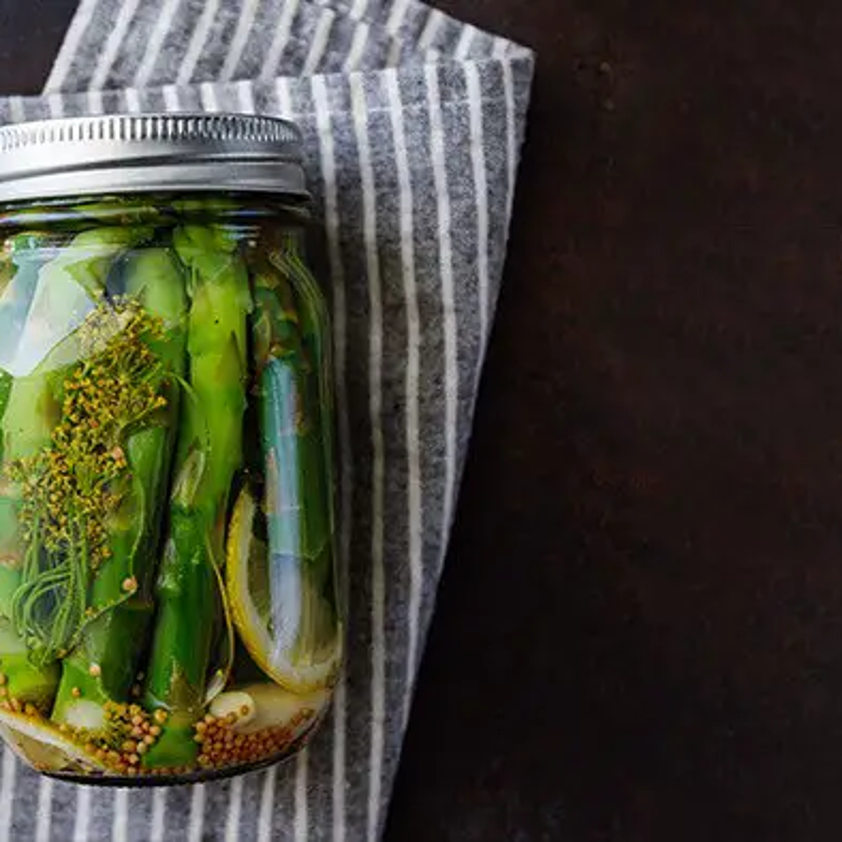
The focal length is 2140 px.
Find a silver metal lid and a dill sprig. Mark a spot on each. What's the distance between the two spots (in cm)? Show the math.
Silver metal lid: pixel (135, 157), depth ≈ 43.7 cm
Dill sprig: pixel (84, 475), depth ≈ 44.4 cm
Difference across the image ≈ 6.6 cm
Depth difference = 44.4 - 43.7 = 0.7 cm
Straight-line distance = sqrt(difference across the image^2 + depth difference^2) = sqrt(6.6^2 + 0.7^2) = 6.6 cm
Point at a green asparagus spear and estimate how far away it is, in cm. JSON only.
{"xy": [199, 490], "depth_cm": 44.7}
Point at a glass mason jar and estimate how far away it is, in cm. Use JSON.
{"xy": [150, 447], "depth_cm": 44.4}
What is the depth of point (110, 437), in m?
0.443
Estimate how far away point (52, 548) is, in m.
0.447
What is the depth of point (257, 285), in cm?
44.8
